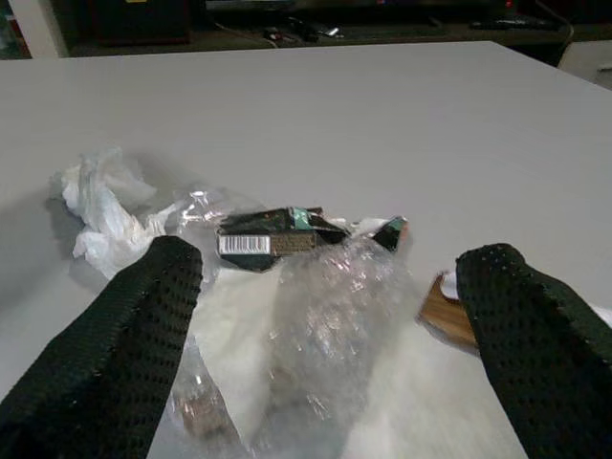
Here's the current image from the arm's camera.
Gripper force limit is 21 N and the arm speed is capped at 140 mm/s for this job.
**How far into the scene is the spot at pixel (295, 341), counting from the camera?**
16.4 cm.

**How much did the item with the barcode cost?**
Can't tell from the photo

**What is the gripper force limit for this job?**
21 N

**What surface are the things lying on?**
A pale, plain tabletop

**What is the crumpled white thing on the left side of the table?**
A crumpled tissue

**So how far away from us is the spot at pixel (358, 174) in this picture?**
31.8 cm.

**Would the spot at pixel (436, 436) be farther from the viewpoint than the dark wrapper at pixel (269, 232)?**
No.

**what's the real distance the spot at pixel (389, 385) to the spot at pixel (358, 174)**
18.3 cm.

